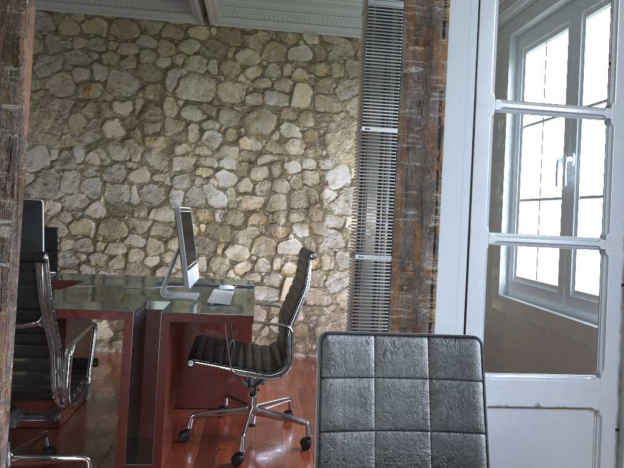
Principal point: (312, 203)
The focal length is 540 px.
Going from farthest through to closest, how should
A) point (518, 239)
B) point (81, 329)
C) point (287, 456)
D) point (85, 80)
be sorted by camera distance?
point (85, 80)
point (81, 329)
point (287, 456)
point (518, 239)

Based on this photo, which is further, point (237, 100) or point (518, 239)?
point (237, 100)

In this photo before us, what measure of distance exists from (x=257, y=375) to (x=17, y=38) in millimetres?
1803

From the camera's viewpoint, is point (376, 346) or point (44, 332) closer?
point (376, 346)

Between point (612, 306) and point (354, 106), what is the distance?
323 cm

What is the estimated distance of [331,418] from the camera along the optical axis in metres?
1.30

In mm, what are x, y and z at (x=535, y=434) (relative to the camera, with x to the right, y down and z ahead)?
(726, 747, 1750)

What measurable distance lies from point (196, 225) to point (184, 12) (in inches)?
70.5

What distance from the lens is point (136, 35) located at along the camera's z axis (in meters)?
4.52

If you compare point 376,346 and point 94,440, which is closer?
point 376,346

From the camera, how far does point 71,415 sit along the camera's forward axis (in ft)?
10.1

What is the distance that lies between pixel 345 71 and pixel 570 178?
316 cm

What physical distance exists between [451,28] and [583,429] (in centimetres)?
137

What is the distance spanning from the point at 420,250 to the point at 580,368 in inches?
26.3

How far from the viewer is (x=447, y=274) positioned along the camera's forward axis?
171cm

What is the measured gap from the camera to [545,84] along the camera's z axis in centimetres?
177

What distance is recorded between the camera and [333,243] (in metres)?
4.66

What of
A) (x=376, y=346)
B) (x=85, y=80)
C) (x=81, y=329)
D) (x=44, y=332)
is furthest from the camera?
(x=85, y=80)

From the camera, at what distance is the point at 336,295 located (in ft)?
15.3

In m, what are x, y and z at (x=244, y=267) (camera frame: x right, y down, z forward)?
(-0.58, 0.54, 4.58)

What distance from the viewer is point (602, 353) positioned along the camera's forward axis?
177 centimetres

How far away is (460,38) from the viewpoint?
5.67 ft

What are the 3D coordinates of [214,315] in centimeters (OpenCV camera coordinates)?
(-45, 51, 248)
